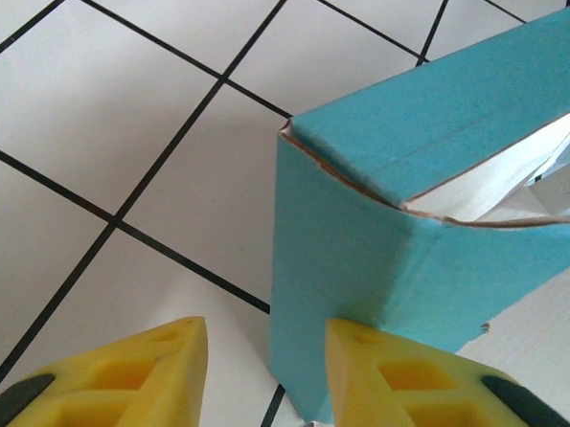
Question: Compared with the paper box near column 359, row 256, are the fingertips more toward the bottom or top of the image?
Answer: bottom

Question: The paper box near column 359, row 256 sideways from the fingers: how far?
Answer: right by 1.7 cm

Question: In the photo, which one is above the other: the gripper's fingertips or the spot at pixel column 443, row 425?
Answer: the gripper's fingertips

